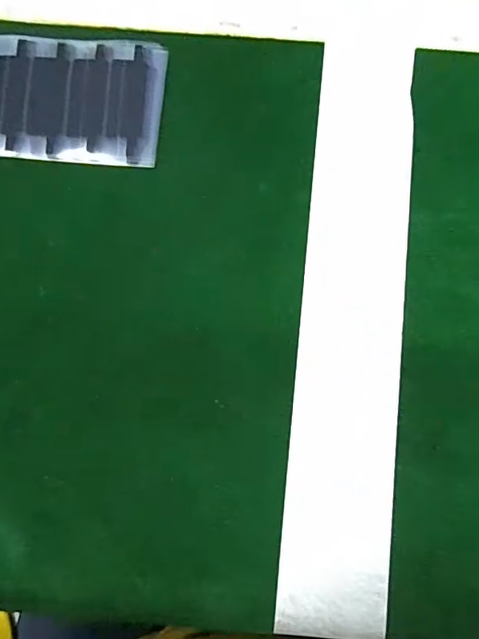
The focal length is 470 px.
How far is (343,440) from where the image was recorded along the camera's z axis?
227 mm

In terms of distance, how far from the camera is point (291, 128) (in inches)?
9.91

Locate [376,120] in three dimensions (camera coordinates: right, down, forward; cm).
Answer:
(7.4, -10.7, 25.1)

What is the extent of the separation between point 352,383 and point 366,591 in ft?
0.312

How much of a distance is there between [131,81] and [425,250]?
179 mm

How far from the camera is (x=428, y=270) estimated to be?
0.235 m

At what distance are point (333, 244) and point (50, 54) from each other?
18.4 centimetres

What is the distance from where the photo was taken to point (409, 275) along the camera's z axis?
23.6 centimetres

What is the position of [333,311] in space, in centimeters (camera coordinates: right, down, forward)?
(4.8, -0.4, 23.7)

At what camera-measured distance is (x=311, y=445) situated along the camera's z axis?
0.744 ft

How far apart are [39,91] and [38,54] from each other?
0.022 m

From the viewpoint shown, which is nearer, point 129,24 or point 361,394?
point 361,394

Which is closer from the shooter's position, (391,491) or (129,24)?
(391,491)

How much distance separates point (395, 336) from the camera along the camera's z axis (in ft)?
0.761

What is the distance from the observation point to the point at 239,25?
10.37 inches

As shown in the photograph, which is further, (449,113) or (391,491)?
(449,113)

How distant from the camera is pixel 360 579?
8.50 inches

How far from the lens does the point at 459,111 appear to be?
0.249m

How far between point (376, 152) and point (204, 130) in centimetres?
9.2

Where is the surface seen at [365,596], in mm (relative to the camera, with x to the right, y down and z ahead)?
(58, 128, 214)

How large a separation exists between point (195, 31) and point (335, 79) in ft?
0.271
